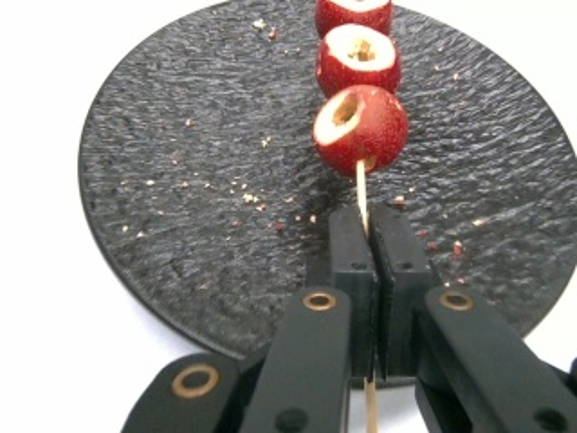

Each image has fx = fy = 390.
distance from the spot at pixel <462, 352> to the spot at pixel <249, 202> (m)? Roughly 0.113 m.
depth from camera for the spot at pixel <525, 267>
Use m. Approximately 0.139 m.
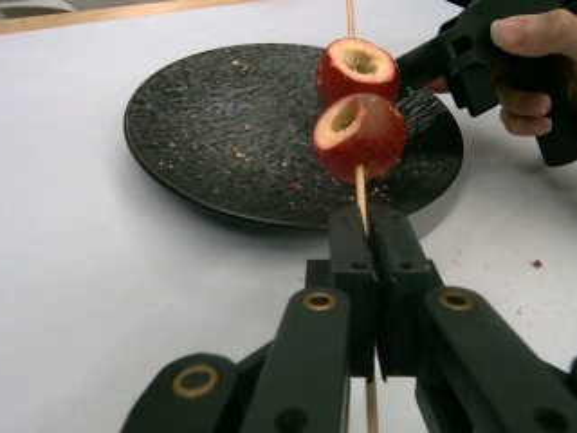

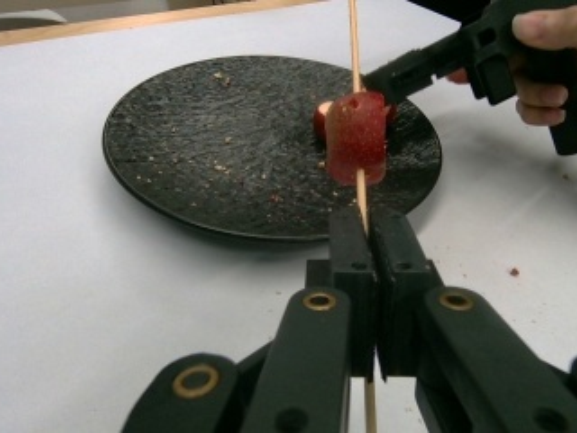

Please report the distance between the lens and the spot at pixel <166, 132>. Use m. Maybe 0.252 m.
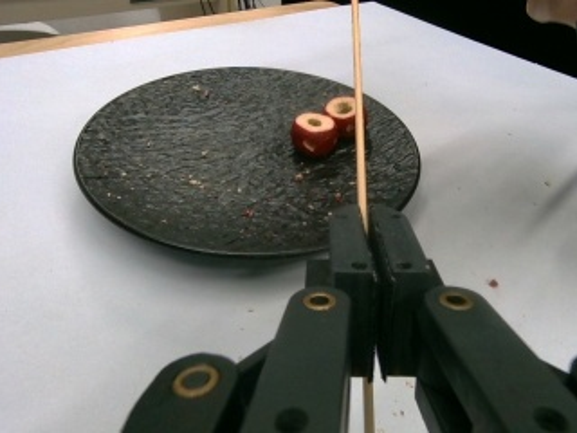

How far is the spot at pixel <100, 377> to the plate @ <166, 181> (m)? Straight line: 0.109 m.
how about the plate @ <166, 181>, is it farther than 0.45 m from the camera nope
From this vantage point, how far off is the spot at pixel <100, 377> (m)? Maybe 0.160 m.
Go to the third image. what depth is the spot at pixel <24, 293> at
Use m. Its depth is about 0.181 m.
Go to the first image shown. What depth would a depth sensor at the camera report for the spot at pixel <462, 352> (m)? Approximately 0.056 m.
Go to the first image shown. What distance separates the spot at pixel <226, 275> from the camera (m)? About 0.136 m from the camera.
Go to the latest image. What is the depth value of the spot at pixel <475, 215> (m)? 0.242 m, roughly.
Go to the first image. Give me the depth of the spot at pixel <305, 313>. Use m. I'd say 0.068 m.
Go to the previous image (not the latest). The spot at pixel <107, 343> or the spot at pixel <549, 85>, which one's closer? The spot at pixel <107, 343>, I think.
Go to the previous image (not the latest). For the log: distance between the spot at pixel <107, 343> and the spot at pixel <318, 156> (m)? The distance is about 0.159 m.
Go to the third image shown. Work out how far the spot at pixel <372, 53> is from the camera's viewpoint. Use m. About 0.416 m from the camera.
